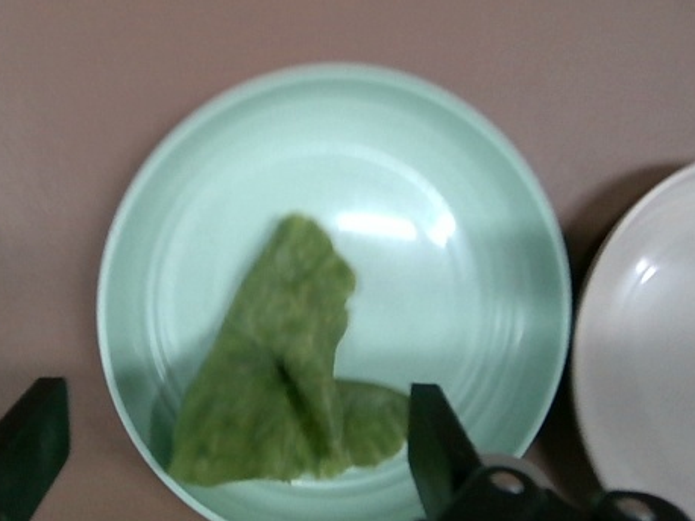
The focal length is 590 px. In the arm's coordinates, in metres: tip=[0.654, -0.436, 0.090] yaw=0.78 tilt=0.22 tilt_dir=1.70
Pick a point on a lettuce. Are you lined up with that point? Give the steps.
Lettuce: at (279, 388)
Spot straight below the gripper: (227, 360)
Gap right in the picture: about 0.021 m
Gap up in the picture: about -0.011 m
Picture right, in the arm's axes = (cos(yaw), sin(yaw)) = (cos(0.78), sin(0.78)) = (0.711, 0.703)
Picture up, in the arm's axes = (-sin(yaw), cos(yaw)) = (-0.703, 0.711)
Move = gap right * picture right + gap up * picture up = 0.021 * (0.711, 0.703) + (-0.011) * (-0.703, 0.711) = (0.023, 0.007) m
Target = tip + move = (0.654, -0.436) + (0.023, 0.007) = (0.677, -0.429) m
Length of the move = sqrt(0.023^2 + 0.007^2) = 0.024 m
Lined up (within 0.02 m)? 0.024 >= 0.02, so no
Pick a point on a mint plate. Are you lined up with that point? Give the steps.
Mint plate: at (478, 175)
Spot straight below the gripper: (227, 360)
Gap right in the picture: about 0.111 m
Gap up in the picture: about 0.074 m
Picture right, in the arm's axes = (cos(yaw), sin(yaw)) = (cos(0.78), sin(0.78)) = (0.711, 0.703)
Picture up, in the arm's axes = (-sin(yaw), cos(yaw)) = (-0.703, 0.711)
Move = gap right * picture right + gap up * picture up = 0.111 * (0.711, 0.703) + 0.074 * (-0.703, 0.711) = (0.027, 0.131) m
Target = tip + move = (0.654, -0.436) + (0.027, 0.131) = (0.681, -0.305) m
Length of the move = sqrt(0.027^2 + 0.131^2) = 0.134 m
Lined up (within 0.02 m)? 0.134 >= 0.02, so no
